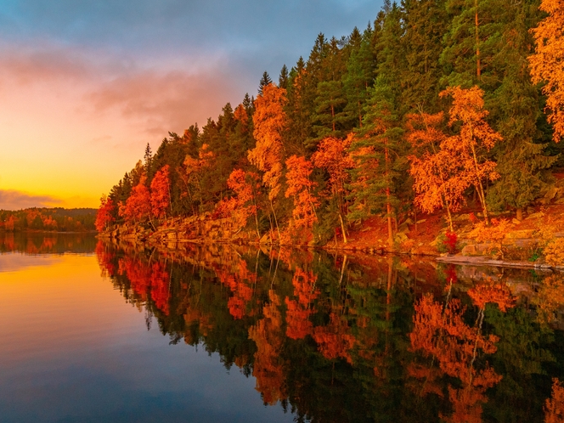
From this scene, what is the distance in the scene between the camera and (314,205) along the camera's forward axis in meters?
46.1

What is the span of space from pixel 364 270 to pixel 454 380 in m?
18.8

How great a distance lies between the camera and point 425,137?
34574mm

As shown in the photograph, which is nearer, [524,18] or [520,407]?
[520,407]

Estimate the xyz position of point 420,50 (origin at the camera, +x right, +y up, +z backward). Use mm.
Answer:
(15220, 17943, -46389)

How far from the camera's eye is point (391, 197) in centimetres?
3721

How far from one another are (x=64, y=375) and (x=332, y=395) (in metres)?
6.43

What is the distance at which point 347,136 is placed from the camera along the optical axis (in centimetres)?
4363

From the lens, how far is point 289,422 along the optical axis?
7.03 m

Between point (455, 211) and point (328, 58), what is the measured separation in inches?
1039

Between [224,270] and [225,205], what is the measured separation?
39441 mm

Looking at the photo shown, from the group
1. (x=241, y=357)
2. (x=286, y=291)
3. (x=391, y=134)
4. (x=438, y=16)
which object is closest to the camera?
(x=241, y=357)

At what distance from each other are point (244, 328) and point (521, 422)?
8434 millimetres

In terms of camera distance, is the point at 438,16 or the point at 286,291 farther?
the point at 438,16

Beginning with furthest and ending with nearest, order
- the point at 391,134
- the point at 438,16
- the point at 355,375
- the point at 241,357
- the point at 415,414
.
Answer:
the point at 438,16 → the point at 391,134 → the point at 241,357 → the point at 355,375 → the point at 415,414

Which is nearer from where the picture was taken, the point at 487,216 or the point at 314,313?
the point at 314,313

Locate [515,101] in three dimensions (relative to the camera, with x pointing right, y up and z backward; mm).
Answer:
(17255, 8134, -31472)

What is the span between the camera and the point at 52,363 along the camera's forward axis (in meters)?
9.50

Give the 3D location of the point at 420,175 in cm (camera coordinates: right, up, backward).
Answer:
(1158, 297, -3442)

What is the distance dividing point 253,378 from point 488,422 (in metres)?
4.83

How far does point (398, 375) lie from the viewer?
8925mm

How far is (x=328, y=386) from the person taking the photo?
27.5 feet

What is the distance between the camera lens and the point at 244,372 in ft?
31.3
